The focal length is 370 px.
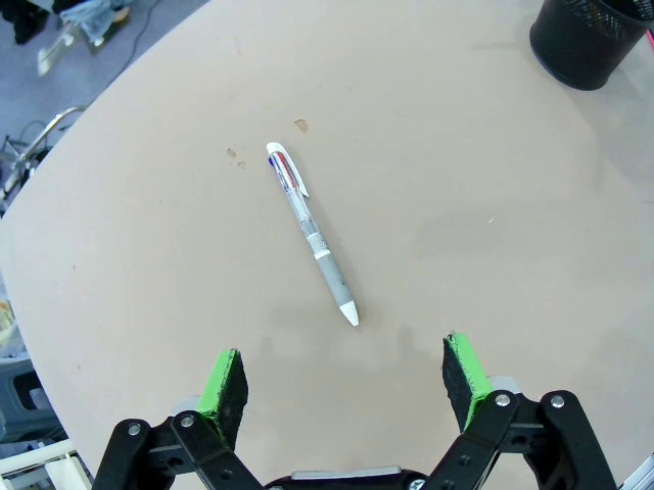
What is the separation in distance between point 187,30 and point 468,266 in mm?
327

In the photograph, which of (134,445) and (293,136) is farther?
(293,136)

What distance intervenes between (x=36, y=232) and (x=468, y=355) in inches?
16.05

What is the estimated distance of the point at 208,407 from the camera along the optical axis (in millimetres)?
103

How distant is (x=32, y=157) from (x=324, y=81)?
1719 millimetres

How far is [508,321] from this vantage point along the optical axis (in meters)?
0.227

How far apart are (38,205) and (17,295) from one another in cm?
10.4

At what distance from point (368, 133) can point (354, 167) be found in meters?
0.028

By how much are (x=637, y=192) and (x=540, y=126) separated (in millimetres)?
99

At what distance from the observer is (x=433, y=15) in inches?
10.12

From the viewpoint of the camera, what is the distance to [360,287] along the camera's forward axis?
24.7 centimetres

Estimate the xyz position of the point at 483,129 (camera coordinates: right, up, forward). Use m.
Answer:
(0.114, 0.088, 0.242)

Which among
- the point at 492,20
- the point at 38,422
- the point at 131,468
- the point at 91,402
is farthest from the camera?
the point at 38,422

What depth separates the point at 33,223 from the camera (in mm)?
310

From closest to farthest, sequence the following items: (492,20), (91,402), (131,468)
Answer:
(131,468) < (492,20) < (91,402)

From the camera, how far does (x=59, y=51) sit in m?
1.514

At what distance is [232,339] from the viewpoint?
0.847ft

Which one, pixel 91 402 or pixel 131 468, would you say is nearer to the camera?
pixel 131 468

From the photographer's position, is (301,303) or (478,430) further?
(301,303)

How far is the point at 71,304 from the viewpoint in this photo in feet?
0.949

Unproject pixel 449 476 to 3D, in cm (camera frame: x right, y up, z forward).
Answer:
(2.7, -5.0, 6.8)

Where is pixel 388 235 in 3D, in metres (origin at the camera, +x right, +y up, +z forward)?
(0.042, 0.010, 0.247)

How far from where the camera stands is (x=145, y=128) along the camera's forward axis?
29.1 centimetres
